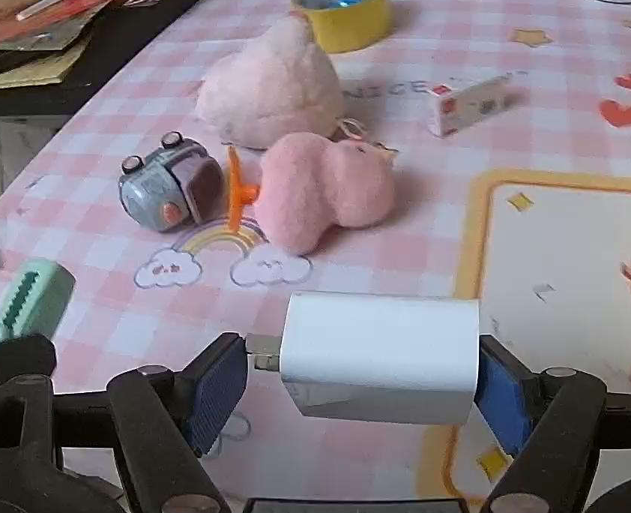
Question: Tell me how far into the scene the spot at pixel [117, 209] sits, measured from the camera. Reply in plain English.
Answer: The spot at pixel [117, 209] is at a depth of 14.5 in.

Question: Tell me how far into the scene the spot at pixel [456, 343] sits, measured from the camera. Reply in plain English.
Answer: The spot at pixel [456, 343] is at a depth of 4.7 in.

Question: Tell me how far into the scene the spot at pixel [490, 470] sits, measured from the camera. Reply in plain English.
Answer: The spot at pixel [490, 470] is at a depth of 8.3 in.

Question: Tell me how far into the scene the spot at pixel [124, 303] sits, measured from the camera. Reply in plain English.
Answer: The spot at pixel [124, 303] is at a depth of 12.2 in.

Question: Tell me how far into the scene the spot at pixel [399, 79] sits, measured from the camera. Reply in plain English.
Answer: The spot at pixel [399, 79] is at a depth of 16.2 in.

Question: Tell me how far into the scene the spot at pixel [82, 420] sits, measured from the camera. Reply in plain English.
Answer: The spot at pixel [82, 420] is at a depth of 3.5 in.

